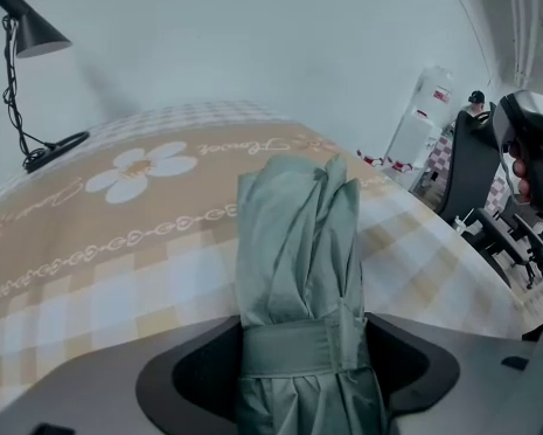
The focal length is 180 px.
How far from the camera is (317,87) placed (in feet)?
2.484

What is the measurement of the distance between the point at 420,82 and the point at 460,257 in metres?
1.648

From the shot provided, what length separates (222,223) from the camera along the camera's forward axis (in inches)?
6.60

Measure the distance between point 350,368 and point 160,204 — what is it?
21.7cm

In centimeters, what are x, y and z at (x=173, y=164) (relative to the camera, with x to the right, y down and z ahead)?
(-14.7, -7.8, 25.0)

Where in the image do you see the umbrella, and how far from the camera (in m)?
[304,315], 0.074 m

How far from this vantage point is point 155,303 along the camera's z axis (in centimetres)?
10.9

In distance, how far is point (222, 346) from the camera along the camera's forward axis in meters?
0.066

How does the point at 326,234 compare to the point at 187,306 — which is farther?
the point at 187,306

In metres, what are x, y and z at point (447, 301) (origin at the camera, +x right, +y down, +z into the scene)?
(0.163, 0.079, 0.104)

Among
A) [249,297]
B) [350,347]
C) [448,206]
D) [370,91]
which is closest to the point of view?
[350,347]

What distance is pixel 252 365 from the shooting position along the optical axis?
6.7 centimetres

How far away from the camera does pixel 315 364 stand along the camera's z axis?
5.9 centimetres

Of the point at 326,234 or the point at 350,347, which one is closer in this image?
the point at 350,347

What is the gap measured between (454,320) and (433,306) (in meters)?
0.027

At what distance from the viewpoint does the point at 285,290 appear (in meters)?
0.080

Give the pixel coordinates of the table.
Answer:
(108,242)

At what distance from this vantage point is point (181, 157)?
267 millimetres

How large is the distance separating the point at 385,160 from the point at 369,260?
1.140m
